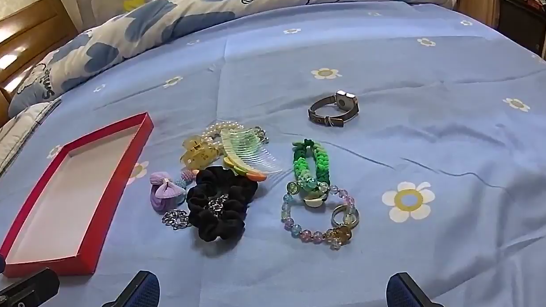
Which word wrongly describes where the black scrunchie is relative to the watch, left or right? right
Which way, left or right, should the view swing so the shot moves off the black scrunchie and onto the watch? right
